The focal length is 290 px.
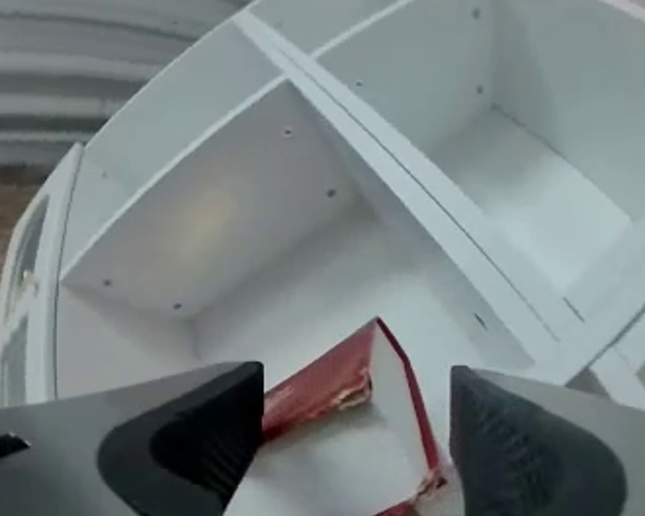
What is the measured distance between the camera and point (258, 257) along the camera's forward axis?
1.594 feet

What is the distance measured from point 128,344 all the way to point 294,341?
0.802 feet

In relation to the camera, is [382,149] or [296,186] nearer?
[382,149]

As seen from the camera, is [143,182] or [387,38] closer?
[387,38]

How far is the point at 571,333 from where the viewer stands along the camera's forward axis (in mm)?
110

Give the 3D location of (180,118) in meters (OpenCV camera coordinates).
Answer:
(-0.296, -0.277, 0.541)

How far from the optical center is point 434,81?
1.126 ft

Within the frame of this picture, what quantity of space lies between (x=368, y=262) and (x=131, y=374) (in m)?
0.372

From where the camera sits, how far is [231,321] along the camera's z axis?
19.97 inches

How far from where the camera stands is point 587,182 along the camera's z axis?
32.9 cm

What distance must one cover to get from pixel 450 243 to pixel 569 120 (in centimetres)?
35.2

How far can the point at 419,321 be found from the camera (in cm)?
38.2

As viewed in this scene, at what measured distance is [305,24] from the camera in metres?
0.474

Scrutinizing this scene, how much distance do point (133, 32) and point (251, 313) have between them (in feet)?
4.860

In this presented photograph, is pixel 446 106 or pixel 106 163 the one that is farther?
pixel 106 163

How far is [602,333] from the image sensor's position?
0.335 feet

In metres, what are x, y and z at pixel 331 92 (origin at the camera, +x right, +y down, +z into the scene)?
(0.006, -0.144, 0.234)
